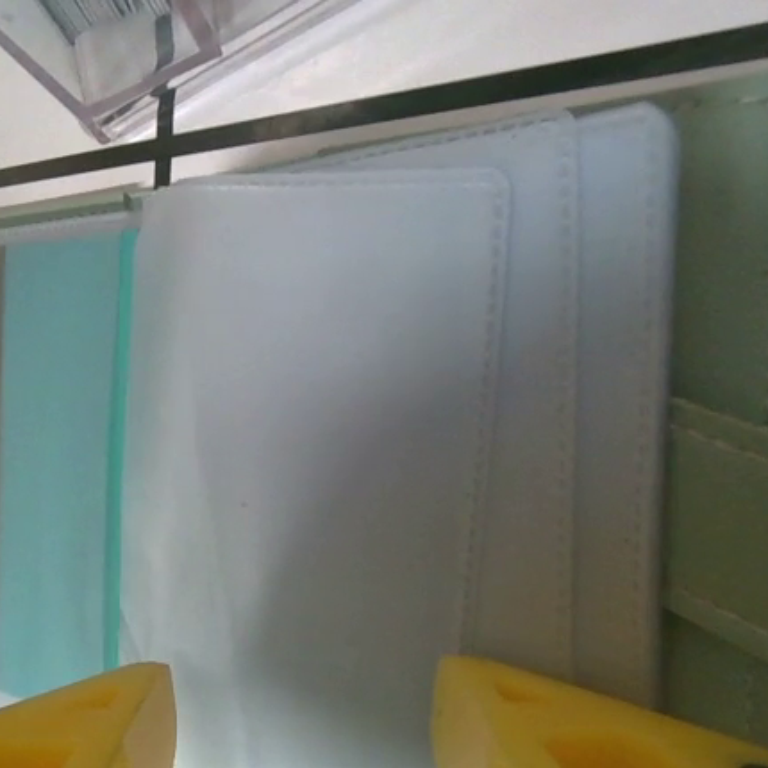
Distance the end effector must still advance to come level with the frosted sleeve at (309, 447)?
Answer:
roughly 1.9 cm
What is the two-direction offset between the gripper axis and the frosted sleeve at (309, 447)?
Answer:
right: 0.1 cm; up: 2.7 cm
